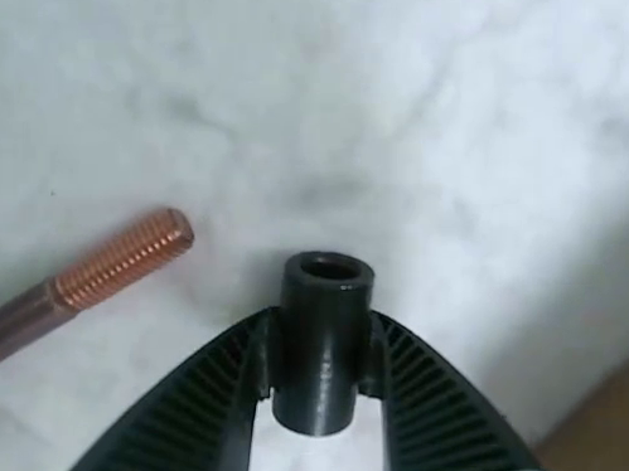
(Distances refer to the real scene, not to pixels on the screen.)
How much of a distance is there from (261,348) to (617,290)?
0.231ft

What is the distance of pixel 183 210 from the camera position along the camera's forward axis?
0.353 ft

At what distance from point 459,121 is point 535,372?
55mm

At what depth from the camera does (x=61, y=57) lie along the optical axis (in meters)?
0.100

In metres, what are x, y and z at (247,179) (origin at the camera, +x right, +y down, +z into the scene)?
(-0.012, -0.010, 0.105)

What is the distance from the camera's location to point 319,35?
0.317 ft

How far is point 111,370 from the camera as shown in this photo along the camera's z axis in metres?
0.119

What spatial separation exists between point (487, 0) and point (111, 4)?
0.062 m

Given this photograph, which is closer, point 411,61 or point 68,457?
point 411,61

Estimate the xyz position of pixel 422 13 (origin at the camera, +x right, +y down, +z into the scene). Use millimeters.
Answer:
(18, -37, 95)

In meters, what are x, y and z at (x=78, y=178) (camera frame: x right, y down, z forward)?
(-0.043, -0.011, 0.106)

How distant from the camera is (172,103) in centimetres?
10.1

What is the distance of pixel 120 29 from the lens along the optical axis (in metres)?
0.098

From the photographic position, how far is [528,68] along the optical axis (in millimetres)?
97

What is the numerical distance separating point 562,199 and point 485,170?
16 millimetres

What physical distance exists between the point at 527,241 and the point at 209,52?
0.067 meters

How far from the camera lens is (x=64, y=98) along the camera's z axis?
10.2 cm

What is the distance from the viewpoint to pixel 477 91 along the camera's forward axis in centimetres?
9.9

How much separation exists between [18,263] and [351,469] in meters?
0.082
